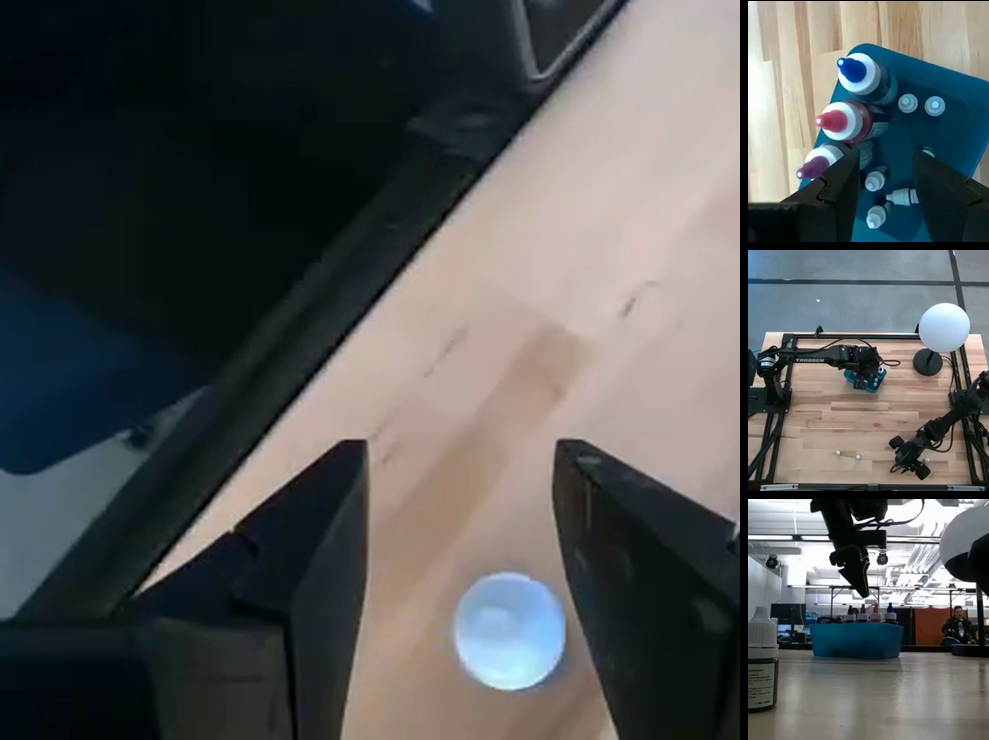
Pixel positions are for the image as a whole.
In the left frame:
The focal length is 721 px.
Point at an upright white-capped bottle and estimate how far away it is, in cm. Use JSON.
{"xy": [506, 624], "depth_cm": 14.4}
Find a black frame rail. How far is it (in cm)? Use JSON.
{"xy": [323, 323], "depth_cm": 18.1}
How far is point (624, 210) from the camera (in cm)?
17.3
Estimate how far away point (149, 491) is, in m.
0.175
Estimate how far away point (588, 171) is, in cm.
17.9
